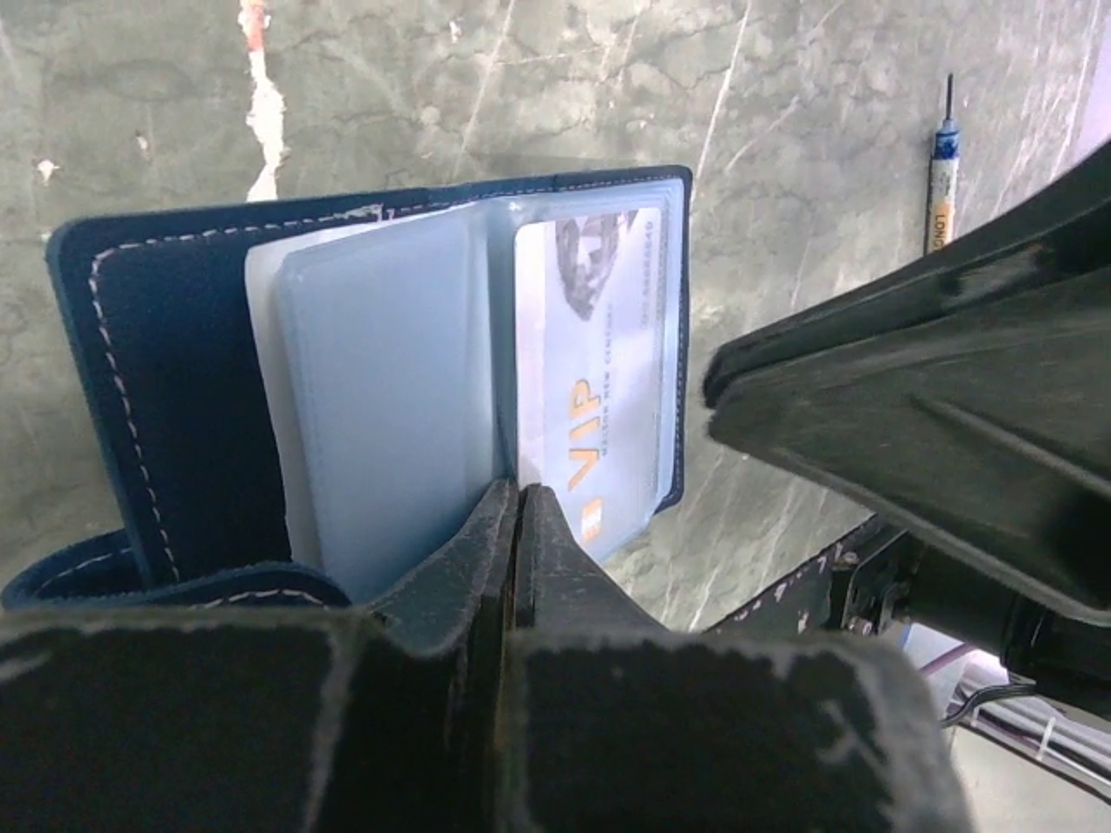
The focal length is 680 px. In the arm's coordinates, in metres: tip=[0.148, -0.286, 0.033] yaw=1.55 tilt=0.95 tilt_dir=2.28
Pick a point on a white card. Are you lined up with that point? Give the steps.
White card: pixel (599, 347)
Where the gripper would land if it went straight down: (484, 477)
Error right in the picture ≈ 0.019 m
Error up in the picture ≈ 0.031 m
Picture right, in the arm's axes = (cos(yaw), sin(yaw)) = (cos(1.55), sin(1.55)) = (0.021, 1.000)
Picture up, in the arm's axes = (-sin(yaw), cos(yaw)) = (-1.000, 0.021)
Move = error right · picture right + error up · picture up = 0.019 · (0.021, 1.000) + 0.031 · (-1.000, 0.021) = (-0.031, 0.020) m
Goal = tip + move = (0.148, -0.286) + (-0.031, 0.020) = (0.117, -0.266) m
Distance to move = √((-0.031)² + 0.020²) = 0.037 m
Lined up (within 0.02 m)? 0.037 ≥ 0.02, so no
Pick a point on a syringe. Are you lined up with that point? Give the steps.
Syringe: pixel (940, 174)
Where the gripper would land if it went straight down: (484, 477)
Error right in the picture ≈ 0.262 m
Error up in the picture ≈ 0.078 m
Picture right, in the arm's axes = (cos(yaw), sin(yaw)) = (cos(1.55), sin(1.55)) = (0.021, 1.000)
Picture up, in the arm's axes = (-sin(yaw), cos(yaw)) = (-1.000, 0.021)
Move = error right · picture right + error up · picture up = 0.262 · (0.021, 1.000) + 0.078 · (-1.000, 0.021) = (-0.072, 0.264) m
Goal = tip + move = (0.148, -0.286) + (-0.072, 0.264) = (0.076, -0.022) m
Distance to move = √((-0.072)² + 0.264²) = 0.274 m
Lined up (within 0.02 m)? 0.274 ≥ 0.02, so no
